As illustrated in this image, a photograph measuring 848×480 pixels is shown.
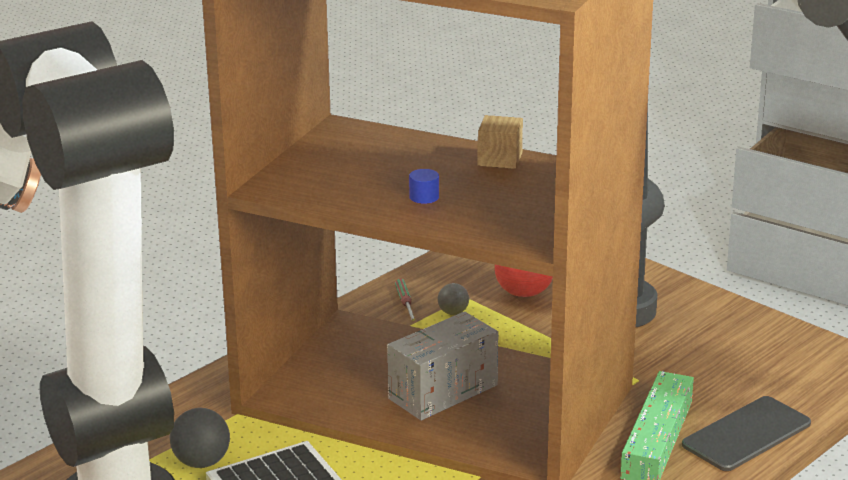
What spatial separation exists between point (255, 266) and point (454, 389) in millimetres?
283

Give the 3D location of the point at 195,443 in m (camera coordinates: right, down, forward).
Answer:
(-0.262, 0.233, 2.019)

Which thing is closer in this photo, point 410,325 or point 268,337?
point 268,337

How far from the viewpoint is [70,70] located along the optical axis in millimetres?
1749

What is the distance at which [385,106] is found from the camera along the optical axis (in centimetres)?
483.7

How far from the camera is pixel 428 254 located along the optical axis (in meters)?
2.525

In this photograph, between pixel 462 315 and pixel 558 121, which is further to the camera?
pixel 462 315

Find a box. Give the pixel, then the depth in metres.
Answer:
[442,365], 2.109 metres

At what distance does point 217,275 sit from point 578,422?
208.5 cm

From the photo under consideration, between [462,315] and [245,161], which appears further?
[462,315]

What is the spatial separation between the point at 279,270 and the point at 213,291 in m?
1.781

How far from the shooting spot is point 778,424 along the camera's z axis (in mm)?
2119

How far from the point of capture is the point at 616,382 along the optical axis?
213.8 centimetres

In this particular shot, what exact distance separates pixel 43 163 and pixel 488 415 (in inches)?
26.96

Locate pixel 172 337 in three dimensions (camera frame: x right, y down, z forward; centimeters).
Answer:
(-53.6, 20.8, 375.8)

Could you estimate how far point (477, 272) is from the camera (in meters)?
2.477

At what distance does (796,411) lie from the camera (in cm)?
214.3

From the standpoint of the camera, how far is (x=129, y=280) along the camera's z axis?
5.833ft

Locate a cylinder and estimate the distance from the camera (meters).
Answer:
(424, 186), 1.990 meters
